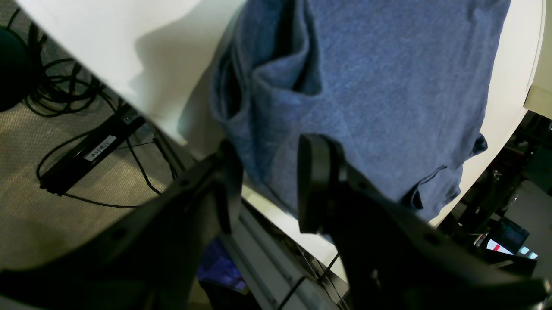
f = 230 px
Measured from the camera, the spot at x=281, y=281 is 269 mm away.
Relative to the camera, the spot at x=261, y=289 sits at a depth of 273 mm.
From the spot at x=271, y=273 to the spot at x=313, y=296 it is 53 mm.
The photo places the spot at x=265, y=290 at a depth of 271 mm.
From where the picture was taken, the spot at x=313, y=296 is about 257 mm away.
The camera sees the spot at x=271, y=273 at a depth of 275 mm.
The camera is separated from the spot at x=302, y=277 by 265 mm.
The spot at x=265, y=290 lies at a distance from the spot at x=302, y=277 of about 46 mm.
